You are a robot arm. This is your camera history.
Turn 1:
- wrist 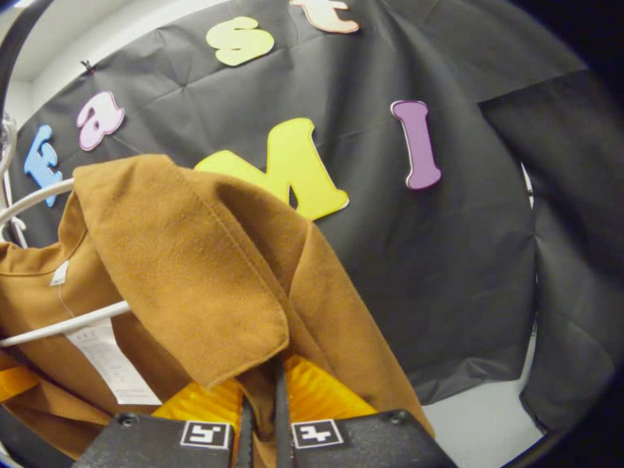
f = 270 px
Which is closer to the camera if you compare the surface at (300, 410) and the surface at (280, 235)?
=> the surface at (300, 410)
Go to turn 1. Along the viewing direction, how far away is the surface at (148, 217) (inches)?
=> 3.9 inches
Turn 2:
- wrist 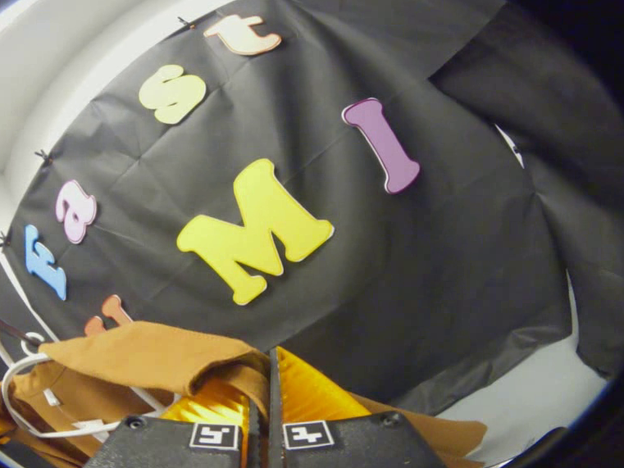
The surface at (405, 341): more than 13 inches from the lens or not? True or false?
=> true
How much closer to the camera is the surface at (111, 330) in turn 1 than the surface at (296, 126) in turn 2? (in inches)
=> 21.3 inches
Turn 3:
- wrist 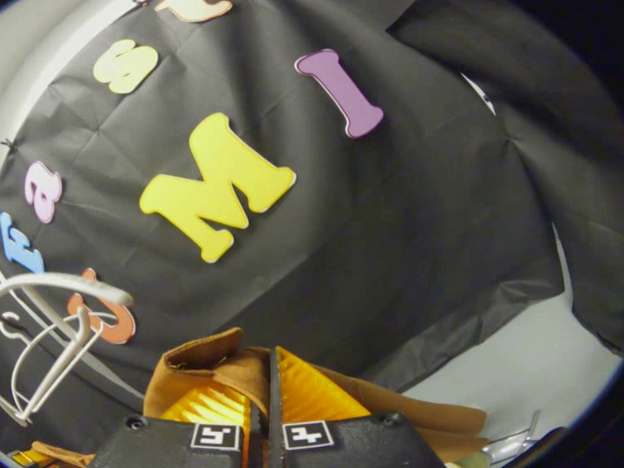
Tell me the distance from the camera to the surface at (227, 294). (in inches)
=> 27.3 inches
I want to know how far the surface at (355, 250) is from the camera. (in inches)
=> 28.5 inches
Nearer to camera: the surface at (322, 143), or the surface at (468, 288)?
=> the surface at (322, 143)
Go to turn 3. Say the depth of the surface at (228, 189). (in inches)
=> 24.5 inches
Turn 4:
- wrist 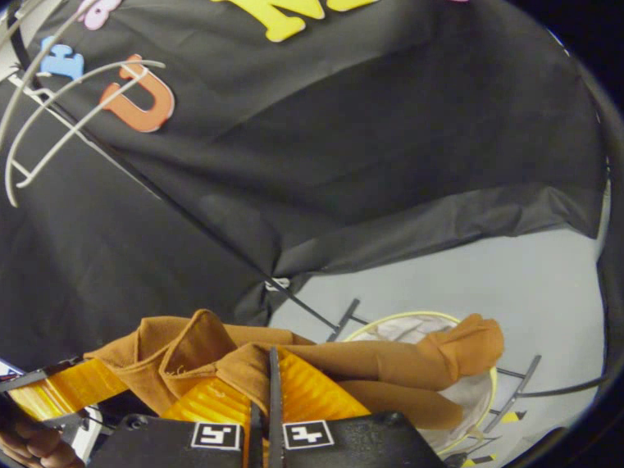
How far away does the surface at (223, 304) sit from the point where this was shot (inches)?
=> 47.1 inches
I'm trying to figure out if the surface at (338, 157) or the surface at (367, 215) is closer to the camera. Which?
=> the surface at (338, 157)
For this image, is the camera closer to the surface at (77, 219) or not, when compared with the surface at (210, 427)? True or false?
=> false
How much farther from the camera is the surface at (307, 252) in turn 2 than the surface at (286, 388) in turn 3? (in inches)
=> 23.0 inches
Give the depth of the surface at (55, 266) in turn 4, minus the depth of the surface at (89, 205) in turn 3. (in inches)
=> 5.1 inches
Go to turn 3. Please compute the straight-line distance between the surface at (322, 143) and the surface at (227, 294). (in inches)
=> 20.8 inches
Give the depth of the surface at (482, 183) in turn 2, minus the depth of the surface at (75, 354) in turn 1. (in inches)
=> 23.0 inches
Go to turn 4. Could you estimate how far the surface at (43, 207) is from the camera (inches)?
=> 22.6 inches
